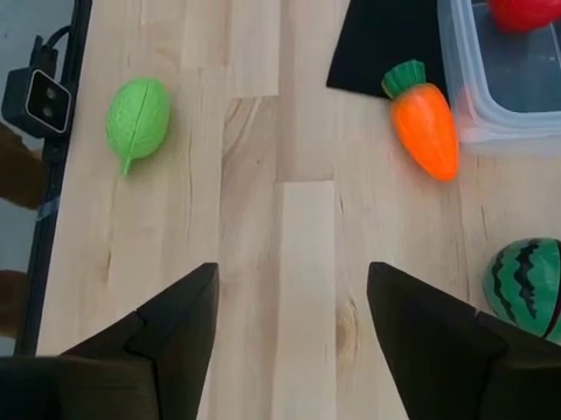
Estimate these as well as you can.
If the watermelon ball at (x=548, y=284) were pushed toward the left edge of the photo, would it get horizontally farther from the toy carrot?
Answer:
no
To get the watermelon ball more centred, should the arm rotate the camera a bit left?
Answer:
no
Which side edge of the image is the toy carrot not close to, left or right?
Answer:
left
